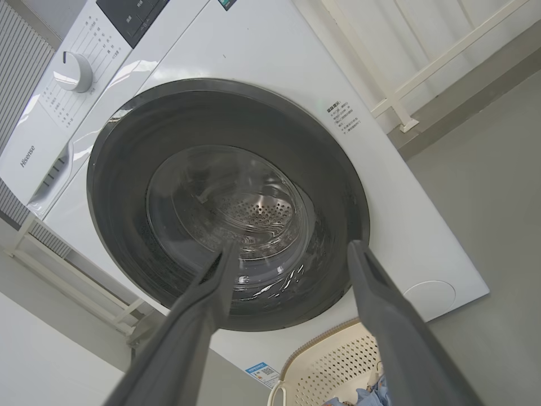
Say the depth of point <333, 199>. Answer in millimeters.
400 mm

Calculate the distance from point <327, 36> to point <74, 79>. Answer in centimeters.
91.4 cm

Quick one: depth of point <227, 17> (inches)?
13.4 in

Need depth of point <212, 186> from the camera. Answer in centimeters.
49.8 cm

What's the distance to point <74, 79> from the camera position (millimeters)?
401 mm

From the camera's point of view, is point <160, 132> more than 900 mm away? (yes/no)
No

